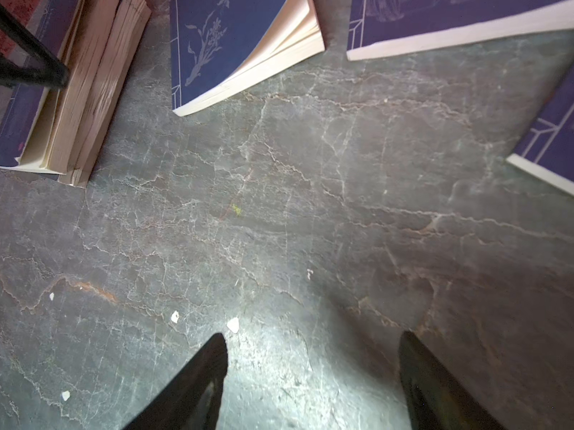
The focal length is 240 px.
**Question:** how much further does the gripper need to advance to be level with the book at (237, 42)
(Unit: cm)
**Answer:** 14.7 cm

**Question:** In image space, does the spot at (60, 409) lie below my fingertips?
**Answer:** yes

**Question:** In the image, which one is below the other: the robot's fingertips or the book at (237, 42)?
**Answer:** the robot's fingertips

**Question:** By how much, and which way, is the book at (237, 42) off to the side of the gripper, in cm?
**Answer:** left 5.5 cm

